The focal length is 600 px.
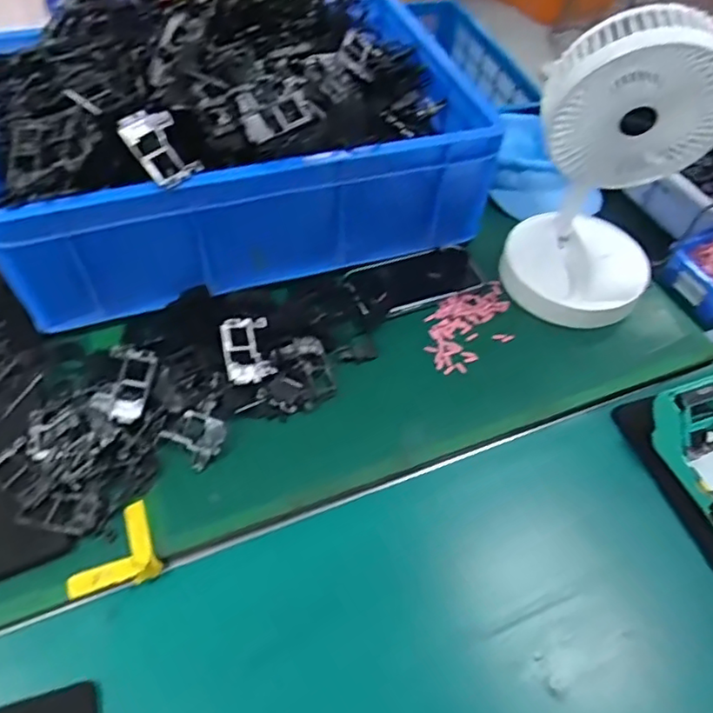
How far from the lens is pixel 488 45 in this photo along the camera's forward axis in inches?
73.74

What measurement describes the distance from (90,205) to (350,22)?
43.7 cm

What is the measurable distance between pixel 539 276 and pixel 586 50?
235mm

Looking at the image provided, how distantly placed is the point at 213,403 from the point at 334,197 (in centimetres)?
24.1

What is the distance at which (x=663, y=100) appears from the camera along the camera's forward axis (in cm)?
53.7

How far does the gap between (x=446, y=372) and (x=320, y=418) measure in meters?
0.139

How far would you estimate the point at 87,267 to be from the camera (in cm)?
57.1

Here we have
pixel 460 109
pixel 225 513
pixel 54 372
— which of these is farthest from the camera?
pixel 460 109

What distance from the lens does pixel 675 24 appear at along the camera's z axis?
47.3 centimetres

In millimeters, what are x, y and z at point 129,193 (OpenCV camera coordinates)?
(-199, -142, 535)

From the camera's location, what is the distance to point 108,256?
0.572 m

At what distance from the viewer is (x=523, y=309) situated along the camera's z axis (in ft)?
2.210

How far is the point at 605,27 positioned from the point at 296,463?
0.454 meters

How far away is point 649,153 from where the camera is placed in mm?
605

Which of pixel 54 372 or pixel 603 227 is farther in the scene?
pixel 603 227

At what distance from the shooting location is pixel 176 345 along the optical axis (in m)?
0.605

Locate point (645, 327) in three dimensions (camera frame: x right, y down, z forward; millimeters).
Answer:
(323, -32, 668)

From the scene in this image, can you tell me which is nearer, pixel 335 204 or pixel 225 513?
pixel 225 513

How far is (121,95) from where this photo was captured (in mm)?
537

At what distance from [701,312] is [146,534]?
63.3 cm

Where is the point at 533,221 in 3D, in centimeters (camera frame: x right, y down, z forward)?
(21.1, -16.1, 71.6)

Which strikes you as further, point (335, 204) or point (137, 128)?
point (335, 204)

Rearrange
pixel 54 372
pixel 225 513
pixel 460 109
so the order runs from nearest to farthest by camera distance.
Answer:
pixel 225 513, pixel 54 372, pixel 460 109
